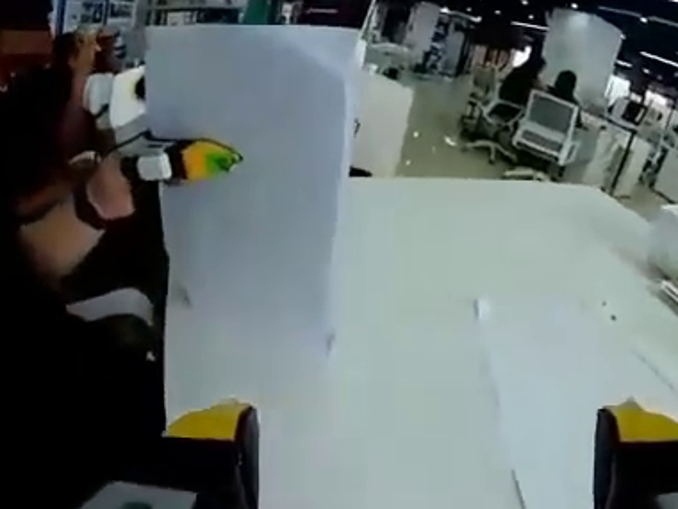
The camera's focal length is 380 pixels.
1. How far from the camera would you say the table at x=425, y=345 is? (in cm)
Somewhere near 39.9 centimetres.
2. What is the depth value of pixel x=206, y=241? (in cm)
Depth: 34.6 centimetres.
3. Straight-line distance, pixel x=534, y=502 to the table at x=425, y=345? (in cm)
It comes to 20.7 centimetres.
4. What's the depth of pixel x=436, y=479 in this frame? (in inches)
Somewhere near 10.4 inches.
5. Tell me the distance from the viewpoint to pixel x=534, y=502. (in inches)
Looks like 9.3 inches.
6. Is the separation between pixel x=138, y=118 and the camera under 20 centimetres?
no
